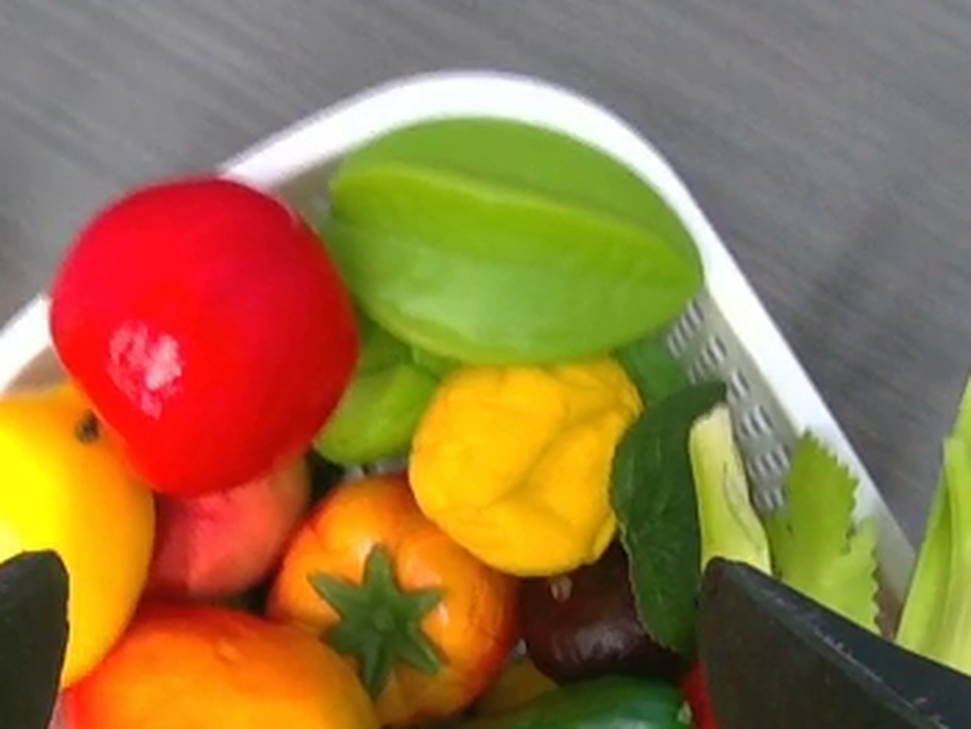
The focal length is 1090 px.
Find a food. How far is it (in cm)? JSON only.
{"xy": [371, 577], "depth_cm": 31.2}
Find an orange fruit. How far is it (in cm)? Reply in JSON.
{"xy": [221, 716], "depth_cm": 27.6}
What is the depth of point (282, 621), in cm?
32.4
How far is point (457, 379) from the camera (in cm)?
28.6
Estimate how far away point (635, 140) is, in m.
0.28
